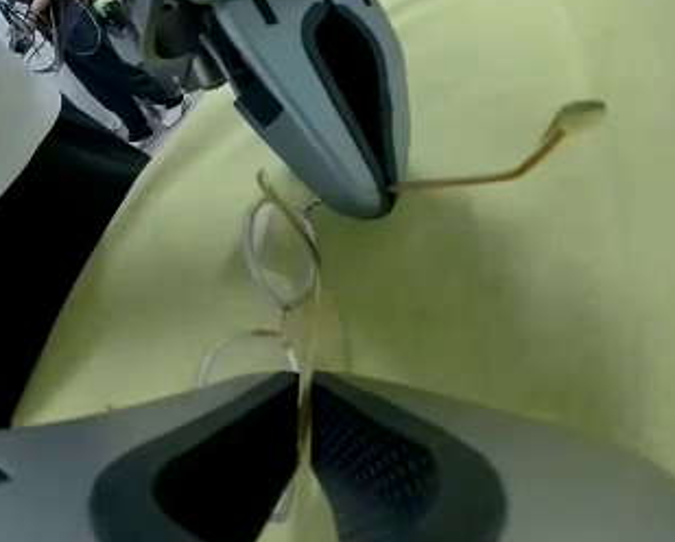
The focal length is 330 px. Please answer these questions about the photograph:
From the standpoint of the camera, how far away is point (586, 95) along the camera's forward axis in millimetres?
165

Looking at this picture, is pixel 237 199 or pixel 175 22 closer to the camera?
pixel 175 22

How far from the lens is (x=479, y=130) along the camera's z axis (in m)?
0.179

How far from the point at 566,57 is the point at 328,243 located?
22.0 centimetres

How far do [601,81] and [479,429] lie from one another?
230 mm

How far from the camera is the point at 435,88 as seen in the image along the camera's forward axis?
0.682 ft

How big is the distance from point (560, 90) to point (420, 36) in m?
0.141

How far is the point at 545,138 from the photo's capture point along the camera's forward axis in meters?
0.161

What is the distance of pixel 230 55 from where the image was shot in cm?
10.2

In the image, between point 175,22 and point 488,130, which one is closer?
point 175,22

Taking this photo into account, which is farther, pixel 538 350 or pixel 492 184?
pixel 492 184

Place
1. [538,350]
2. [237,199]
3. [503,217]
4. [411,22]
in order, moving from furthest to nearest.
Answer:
[411,22]
[237,199]
[503,217]
[538,350]

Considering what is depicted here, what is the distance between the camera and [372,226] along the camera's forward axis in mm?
169

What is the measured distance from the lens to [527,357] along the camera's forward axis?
4.75 inches

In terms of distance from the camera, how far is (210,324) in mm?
167

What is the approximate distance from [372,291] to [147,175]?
0.216 meters

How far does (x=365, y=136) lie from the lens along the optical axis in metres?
0.140

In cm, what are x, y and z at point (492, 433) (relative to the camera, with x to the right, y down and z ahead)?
(3.6, 3.8, 7.2)

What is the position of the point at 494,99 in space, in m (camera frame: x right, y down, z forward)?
(0.105, -0.108, 0.187)

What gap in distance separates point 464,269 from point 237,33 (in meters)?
0.132

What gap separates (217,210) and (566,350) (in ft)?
0.655

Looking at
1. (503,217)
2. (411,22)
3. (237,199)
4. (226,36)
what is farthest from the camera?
(411,22)

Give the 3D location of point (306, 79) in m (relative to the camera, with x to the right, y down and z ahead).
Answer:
(-0.010, -0.069, 0.107)
